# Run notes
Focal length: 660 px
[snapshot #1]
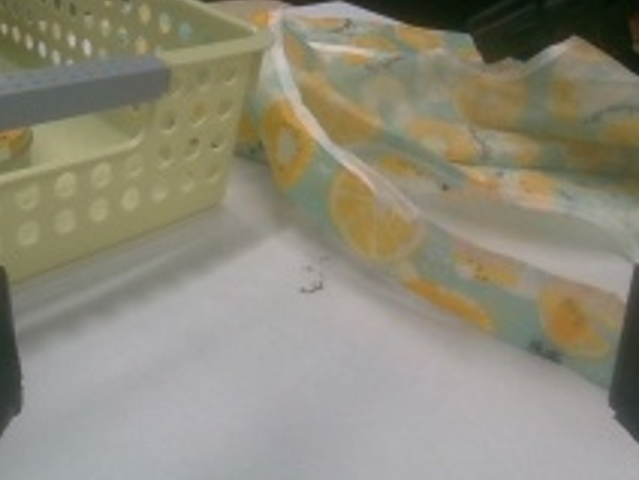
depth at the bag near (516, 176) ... 38.5 centimeters
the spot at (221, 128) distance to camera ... 27.4 centimeters
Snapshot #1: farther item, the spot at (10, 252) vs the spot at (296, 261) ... the spot at (296, 261)
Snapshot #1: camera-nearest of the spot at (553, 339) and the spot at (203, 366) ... the spot at (203, 366)
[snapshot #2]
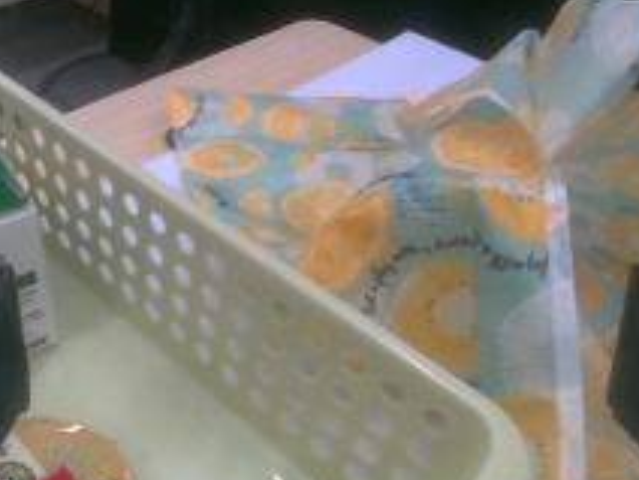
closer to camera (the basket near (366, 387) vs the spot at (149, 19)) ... the basket near (366, 387)
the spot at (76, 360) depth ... 26.8 centimeters
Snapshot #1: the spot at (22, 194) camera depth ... 21.0 centimeters
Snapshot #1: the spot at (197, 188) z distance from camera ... 28.4 centimeters
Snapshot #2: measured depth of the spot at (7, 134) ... 28.4 centimeters
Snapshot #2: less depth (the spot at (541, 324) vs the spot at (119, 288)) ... the spot at (541, 324)
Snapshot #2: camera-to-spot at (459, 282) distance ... 23.9 centimeters
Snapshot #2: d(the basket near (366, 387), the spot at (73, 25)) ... 195.9 centimeters
